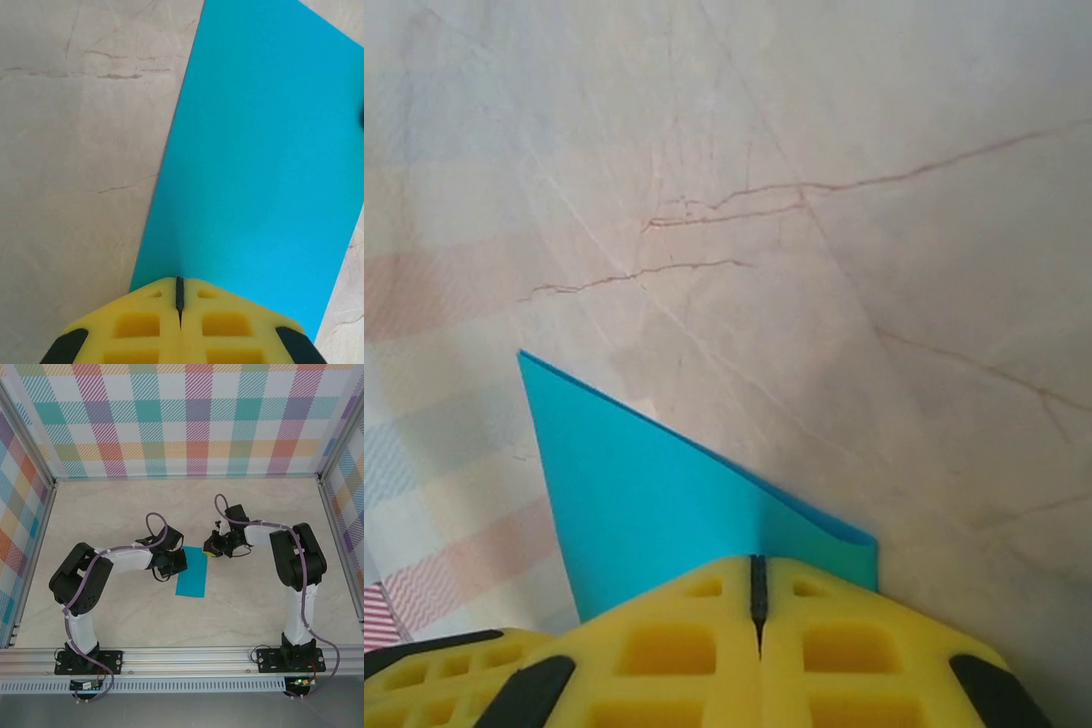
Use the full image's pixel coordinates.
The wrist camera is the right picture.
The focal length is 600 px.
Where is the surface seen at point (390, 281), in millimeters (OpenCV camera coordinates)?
(-112, -27, 201)

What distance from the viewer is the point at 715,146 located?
0.072 metres

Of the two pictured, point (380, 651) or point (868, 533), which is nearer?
point (868, 533)

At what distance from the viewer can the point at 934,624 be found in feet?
0.219

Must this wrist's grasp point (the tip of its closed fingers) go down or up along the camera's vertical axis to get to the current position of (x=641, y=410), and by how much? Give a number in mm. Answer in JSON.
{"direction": "up", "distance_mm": 27}

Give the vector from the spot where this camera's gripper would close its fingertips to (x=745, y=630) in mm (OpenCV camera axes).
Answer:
(-3, -5, -26)

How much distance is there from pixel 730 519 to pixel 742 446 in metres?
0.015

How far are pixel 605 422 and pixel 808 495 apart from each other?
0.050 meters

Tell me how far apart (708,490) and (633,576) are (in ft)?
0.161

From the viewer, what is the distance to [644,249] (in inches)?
3.55

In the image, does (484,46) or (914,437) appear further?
(484,46)

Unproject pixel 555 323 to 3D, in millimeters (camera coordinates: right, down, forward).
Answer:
(-34, -8, 121)

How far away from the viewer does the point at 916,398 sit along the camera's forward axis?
0.063 metres

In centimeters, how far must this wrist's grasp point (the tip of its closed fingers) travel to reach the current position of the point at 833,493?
2.5

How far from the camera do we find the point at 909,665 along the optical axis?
61 millimetres

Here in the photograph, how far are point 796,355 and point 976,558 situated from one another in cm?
3.1

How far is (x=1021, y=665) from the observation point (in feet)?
0.211

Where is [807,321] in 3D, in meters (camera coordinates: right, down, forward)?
(0.010, -0.005, 0.071)

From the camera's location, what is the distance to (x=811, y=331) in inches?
2.78

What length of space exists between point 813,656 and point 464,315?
0.129 meters

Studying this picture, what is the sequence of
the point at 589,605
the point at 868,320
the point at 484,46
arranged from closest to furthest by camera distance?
the point at 868,320 → the point at 484,46 → the point at 589,605

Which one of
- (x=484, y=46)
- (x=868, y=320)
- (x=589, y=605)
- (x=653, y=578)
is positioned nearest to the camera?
(x=868, y=320)

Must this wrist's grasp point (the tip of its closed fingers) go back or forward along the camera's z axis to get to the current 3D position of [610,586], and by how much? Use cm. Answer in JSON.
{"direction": "forward", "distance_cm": 5.4}

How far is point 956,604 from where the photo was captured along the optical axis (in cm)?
6.8

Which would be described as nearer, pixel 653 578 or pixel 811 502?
pixel 811 502

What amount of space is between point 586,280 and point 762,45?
55 mm

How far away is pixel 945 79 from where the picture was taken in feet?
0.163
